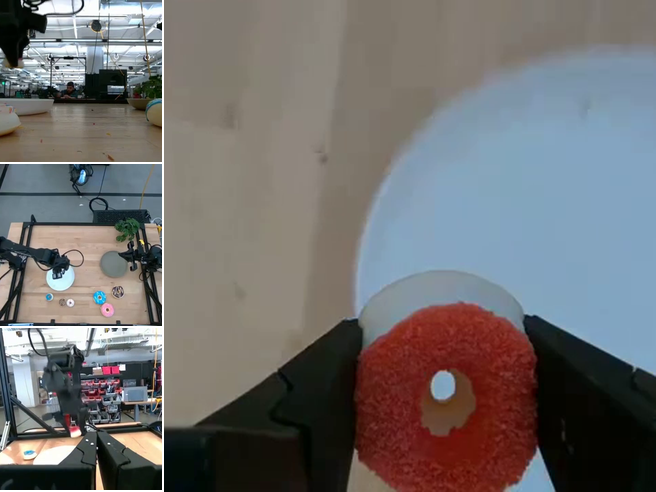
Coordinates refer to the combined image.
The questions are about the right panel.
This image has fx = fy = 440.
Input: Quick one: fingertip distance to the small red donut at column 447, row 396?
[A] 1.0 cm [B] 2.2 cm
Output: [B]
